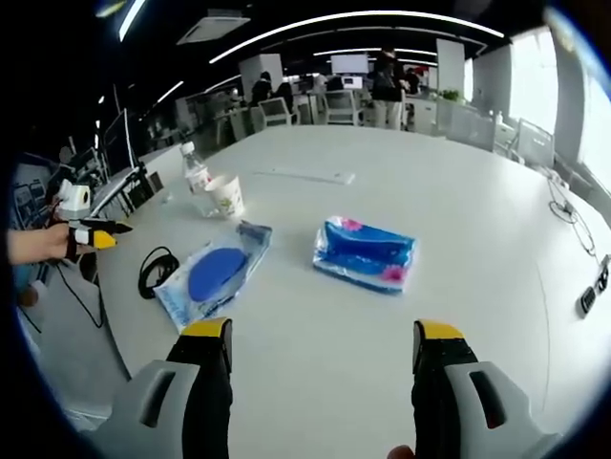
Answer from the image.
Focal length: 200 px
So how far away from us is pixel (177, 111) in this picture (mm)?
3301 millimetres
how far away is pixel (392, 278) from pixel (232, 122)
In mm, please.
4694 millimetres
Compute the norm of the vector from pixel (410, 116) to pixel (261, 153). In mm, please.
2545 millimetres
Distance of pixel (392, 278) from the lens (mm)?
245 millimetres
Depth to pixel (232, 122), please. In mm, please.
3687 millimetres
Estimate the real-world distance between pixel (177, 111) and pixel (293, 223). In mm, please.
5336 millimetres
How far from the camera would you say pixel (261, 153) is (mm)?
716 millimetres
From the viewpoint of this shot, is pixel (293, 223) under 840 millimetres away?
Yep
